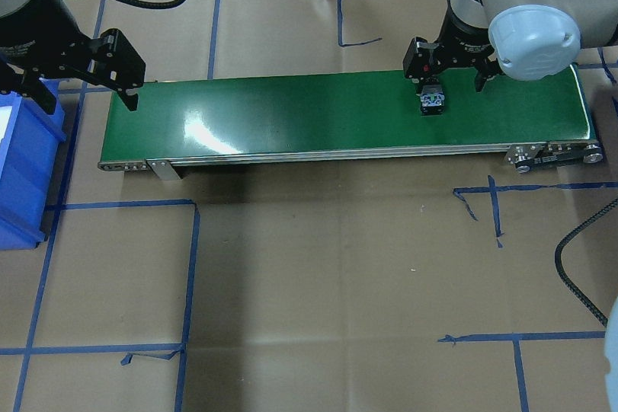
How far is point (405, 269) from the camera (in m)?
0.828
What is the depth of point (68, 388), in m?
0.777
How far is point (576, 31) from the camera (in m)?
0.492
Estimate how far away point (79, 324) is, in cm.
82.0
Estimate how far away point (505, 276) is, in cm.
81.3
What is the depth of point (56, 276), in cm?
85.7
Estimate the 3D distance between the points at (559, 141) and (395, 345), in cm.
40.6
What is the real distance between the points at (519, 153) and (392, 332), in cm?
35.3
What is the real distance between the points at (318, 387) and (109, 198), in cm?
47.4
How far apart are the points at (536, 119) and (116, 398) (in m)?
0.764
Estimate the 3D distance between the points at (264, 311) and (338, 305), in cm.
11.4
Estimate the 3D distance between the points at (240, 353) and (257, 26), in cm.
62.8
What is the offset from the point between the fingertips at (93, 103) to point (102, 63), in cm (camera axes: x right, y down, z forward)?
3.6, -2.9, -6.0
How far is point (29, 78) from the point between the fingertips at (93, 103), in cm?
7.9
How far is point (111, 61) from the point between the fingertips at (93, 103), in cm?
10.4
